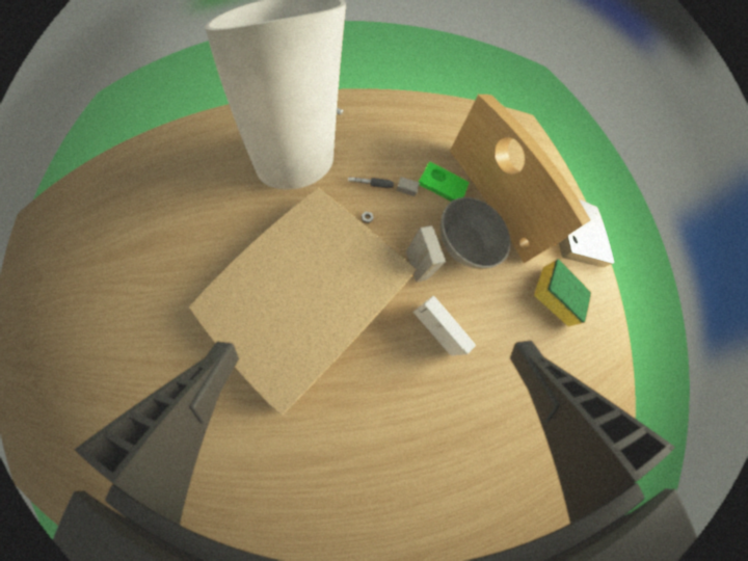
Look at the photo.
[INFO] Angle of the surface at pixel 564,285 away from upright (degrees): 90
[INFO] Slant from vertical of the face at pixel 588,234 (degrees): 90
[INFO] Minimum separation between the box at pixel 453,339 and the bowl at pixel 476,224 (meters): 0.057
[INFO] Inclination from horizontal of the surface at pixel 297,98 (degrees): 88
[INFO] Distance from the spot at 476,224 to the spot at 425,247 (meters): 0.123
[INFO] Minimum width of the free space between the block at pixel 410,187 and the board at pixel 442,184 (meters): 0.006
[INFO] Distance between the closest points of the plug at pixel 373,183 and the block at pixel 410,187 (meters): 0.005
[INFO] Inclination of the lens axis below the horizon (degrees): 71
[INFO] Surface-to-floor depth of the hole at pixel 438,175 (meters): 0.008
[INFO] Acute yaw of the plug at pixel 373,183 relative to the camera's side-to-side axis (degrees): 3
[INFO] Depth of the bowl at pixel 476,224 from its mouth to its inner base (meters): 0.035
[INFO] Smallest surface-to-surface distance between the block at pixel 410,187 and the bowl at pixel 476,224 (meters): 0.050
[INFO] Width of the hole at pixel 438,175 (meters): 0.024
